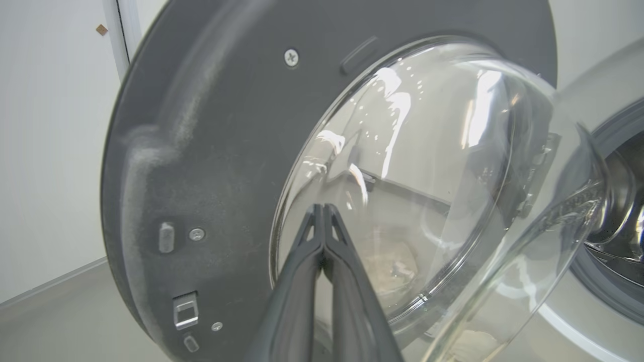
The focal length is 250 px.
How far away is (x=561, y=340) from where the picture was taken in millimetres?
365

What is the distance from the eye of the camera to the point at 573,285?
1.161ft

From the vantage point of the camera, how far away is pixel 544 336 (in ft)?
1.255

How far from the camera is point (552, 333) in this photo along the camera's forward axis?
37.3cm

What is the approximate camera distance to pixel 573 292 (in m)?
0.357
